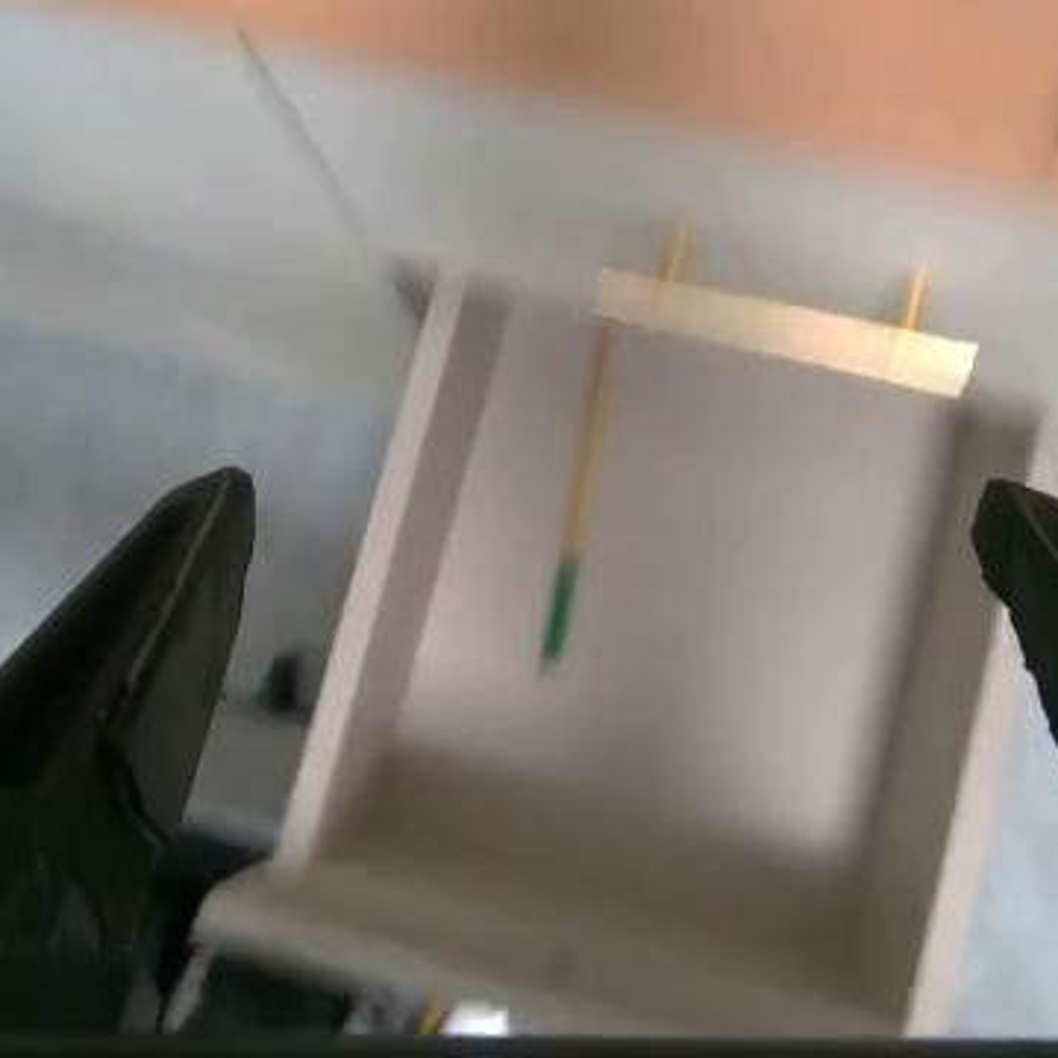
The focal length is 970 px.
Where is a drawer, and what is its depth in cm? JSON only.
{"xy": [636, 839], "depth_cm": 62.9}
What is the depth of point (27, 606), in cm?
103.9
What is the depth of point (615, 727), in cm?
63.8
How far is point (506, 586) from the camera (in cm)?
65.6
